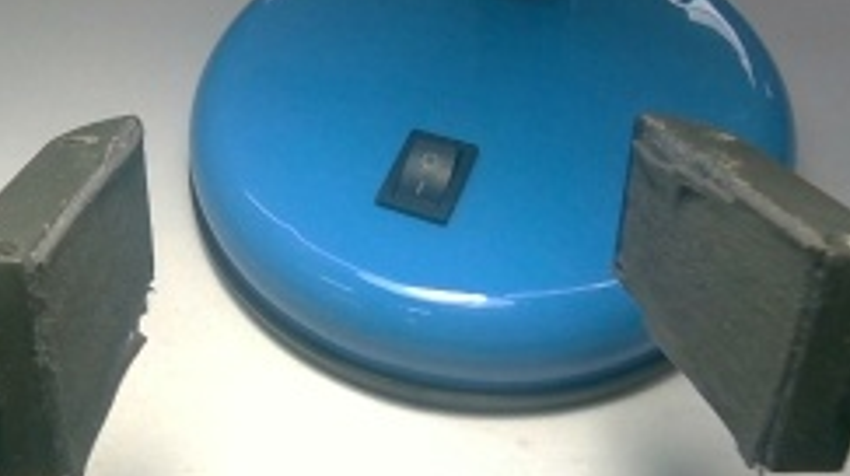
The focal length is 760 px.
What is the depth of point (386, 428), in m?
0.153
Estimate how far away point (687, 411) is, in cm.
14.8
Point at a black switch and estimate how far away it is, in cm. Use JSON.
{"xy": [425, 176], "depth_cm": 15.7}
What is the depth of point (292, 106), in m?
0.176
